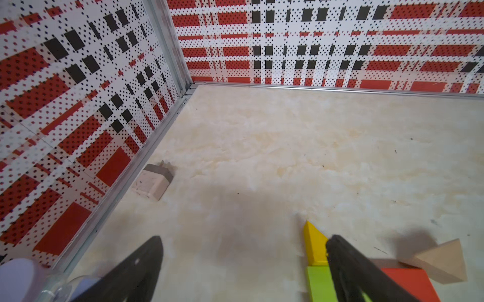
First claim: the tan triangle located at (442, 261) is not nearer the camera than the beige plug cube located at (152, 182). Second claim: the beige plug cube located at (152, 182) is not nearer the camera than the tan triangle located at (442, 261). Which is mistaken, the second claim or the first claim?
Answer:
The first claim.
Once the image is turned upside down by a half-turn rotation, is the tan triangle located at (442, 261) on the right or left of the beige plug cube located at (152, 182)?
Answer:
Left.
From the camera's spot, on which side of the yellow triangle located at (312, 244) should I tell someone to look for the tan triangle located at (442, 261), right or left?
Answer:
Right.
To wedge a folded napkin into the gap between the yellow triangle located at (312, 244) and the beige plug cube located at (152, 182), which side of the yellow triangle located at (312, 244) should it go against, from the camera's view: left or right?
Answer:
Left.
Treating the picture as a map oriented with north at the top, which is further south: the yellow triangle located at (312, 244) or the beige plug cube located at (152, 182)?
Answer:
The yellow triangle.
